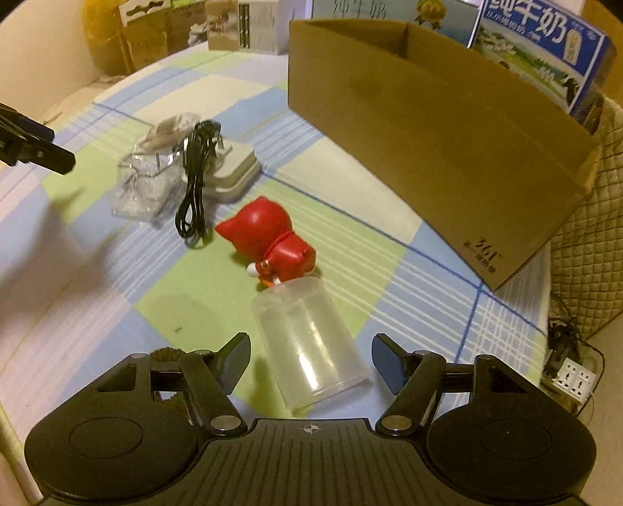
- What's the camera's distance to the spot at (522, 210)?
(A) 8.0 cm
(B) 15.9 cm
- (B) 15.9 cm
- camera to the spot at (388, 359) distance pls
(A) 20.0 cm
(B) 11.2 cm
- (B) 11.2 cm
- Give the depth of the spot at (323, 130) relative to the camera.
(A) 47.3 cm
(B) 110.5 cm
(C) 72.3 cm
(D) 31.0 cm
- (D) 31.0 cm
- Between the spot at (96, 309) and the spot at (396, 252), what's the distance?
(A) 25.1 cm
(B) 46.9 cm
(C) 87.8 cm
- (A) 25.1 cm
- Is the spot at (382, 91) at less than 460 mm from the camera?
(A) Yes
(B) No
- (A) Yes
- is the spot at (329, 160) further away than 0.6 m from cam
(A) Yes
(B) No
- (B) No
